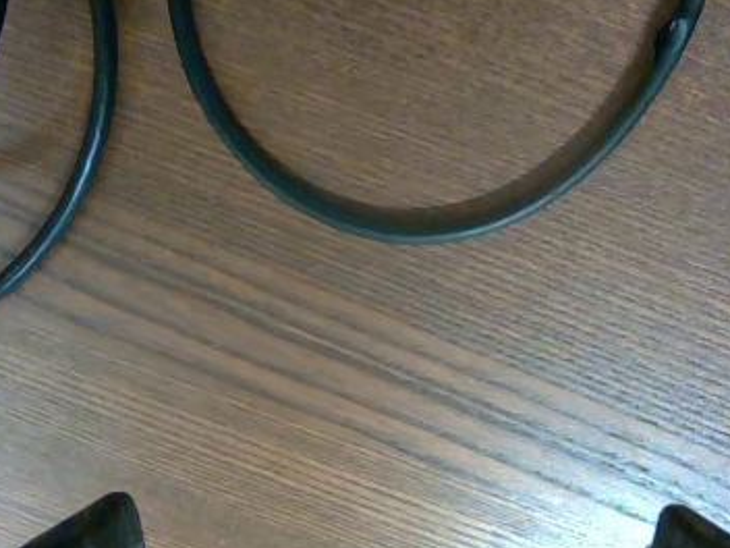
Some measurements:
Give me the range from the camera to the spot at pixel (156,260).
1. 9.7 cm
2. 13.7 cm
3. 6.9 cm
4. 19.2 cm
4.
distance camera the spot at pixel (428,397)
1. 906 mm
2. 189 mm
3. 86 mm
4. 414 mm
2.
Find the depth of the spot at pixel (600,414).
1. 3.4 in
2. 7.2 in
2.
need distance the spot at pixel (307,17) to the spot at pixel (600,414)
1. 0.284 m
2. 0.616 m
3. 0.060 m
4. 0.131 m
4.
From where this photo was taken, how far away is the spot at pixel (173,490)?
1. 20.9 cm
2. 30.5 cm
1.
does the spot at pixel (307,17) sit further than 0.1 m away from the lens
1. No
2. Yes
2.
